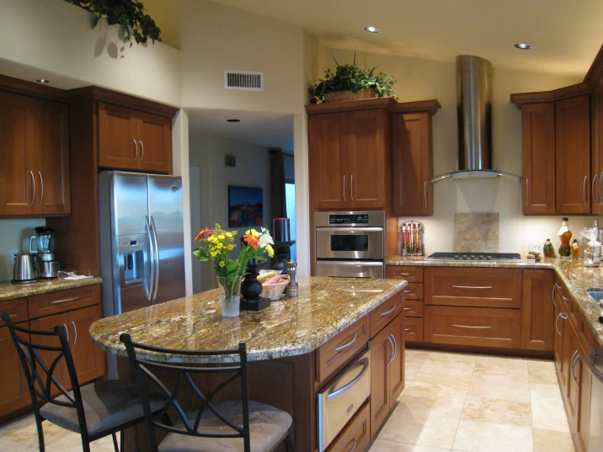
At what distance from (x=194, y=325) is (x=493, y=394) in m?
2.49

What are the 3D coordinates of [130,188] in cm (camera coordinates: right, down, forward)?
(-138, -31, 390)

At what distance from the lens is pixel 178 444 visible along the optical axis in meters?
1.65

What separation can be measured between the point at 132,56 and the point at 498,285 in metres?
3.73

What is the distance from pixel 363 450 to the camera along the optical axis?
266 centimetres

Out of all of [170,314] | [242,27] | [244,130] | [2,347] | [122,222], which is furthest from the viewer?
[244,130]

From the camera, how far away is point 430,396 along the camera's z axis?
11.7 feet

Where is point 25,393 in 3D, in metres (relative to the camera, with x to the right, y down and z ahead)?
(-1.87, 1.14, 3.27)

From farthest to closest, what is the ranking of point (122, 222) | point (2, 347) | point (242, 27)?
point (242, 27) → point (122, 222) → point (2, 347)

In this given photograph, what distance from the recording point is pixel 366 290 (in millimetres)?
3002

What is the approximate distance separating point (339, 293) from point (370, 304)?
1.21 ft

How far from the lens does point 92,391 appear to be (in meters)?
2.06

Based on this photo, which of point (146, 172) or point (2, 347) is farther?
point (146, 172)

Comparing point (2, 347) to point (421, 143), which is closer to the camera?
point (2, 347)

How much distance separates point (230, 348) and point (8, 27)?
2.66m

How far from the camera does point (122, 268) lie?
3.83 meters

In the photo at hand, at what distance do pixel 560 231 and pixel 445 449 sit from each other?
2.75 meters

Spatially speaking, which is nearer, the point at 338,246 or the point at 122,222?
the point at 122,222

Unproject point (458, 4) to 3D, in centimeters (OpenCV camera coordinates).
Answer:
(110, -155, 339)

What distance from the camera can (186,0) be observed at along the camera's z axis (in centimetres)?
444

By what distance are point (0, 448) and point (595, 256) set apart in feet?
14.6

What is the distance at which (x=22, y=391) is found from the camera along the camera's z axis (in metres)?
3.26

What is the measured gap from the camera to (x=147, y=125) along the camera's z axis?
427 cm
